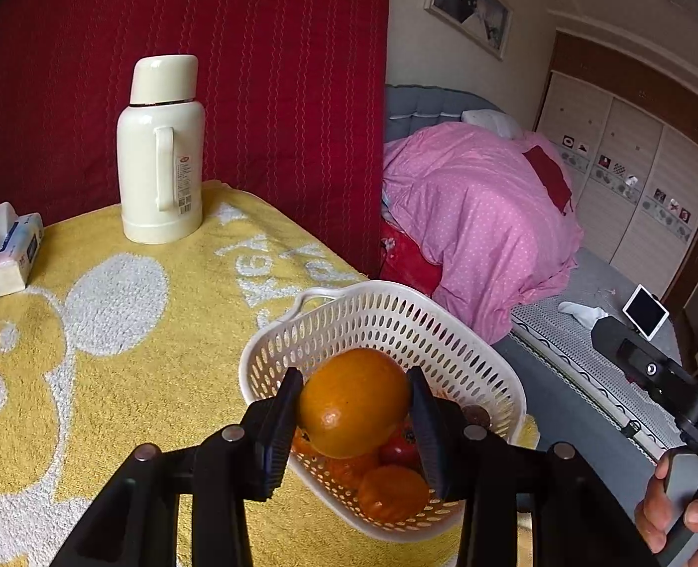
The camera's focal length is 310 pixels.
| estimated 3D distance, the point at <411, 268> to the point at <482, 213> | 379 millimeters |
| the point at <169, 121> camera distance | 270 millimeters |
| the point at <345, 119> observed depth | 1006 millimeters |
